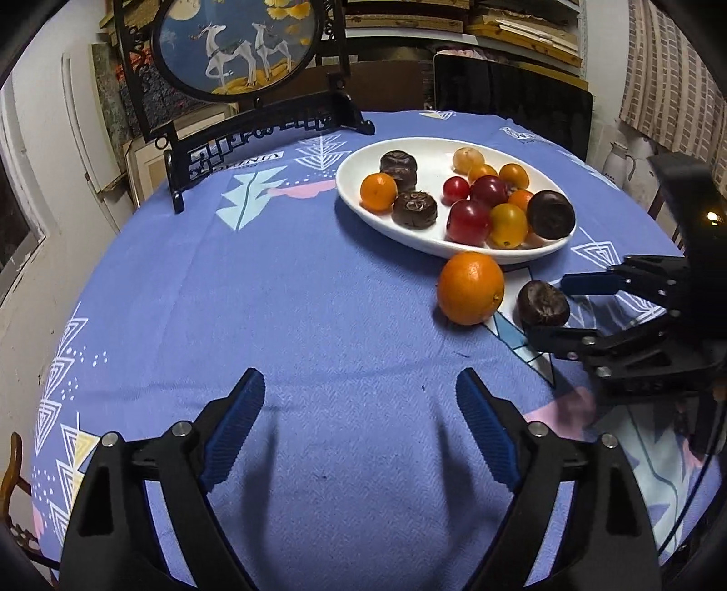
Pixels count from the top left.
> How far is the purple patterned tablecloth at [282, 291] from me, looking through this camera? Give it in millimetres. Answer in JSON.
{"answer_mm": 210}
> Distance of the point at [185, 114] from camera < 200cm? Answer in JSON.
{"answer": true}
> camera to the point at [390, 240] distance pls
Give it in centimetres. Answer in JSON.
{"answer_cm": 24.2}
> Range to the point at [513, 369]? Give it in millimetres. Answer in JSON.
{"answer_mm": 153}
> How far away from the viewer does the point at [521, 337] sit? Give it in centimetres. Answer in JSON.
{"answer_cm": 16.8}
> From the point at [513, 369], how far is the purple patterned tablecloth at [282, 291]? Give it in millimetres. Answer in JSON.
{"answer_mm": 174}
